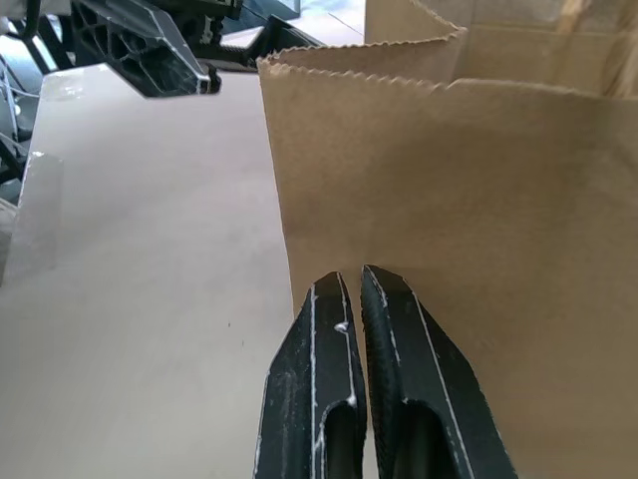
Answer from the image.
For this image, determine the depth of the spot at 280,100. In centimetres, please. 8.1 centimeters
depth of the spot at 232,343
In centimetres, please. 19.3 centimeters
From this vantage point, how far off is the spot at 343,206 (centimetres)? 9.0 centimeters
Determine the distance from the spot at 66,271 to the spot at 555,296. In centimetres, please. 26.1 centimeters
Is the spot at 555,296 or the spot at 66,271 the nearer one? the spot at 555,296
